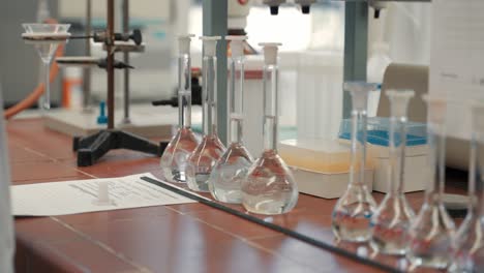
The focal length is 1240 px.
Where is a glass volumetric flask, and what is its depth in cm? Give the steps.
Position in the image: (269, 167)
Edges: (269, 214), (271, 42)
Size in pixels = sqrt((271 - 269)^2 + (214 - 42)^2) = 172 px
True size ≈ 22.6 cm
Depth = focal length * true size / size in pixels = 1240 * 22.6 / 172 = 162.9 cm
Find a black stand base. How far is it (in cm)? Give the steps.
Position in the image: (112, 143)
Edges: (72, 147), (165, 144)
Size in pixels = sqrt((165 - 72)^2 + (147 - 144)^2) = 93 px
True size ≈ 16.2 cm
Depth = focal length * true size / size in pixels = 1240 * 16.2 / 93 = 216.0 cm
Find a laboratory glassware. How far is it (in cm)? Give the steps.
Position in the image: (433, 208)
Edges: (429, 266), (437, 98)
Size in pixels = sqrt((437 - 429)^2 + (266 - 98)^2) = 168 px
True size ≈ 19.0 cm
Depth = focal length * true size / size in pixels = 1240 * 19.0 / 168 = 140.2 cm
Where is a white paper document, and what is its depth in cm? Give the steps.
Position in the image: (89, 195)
Edges: (12, 200), (192, 200)
Size in pixels = 192 - 12 = 180 px
True size ≈ 26.1 cm
Depth = focal length * true size / size in pixels = 1240 * 26.1 / 180 = 179.8 cm
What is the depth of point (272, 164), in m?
1.629
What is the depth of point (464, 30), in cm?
159.3
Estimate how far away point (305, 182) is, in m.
1.798
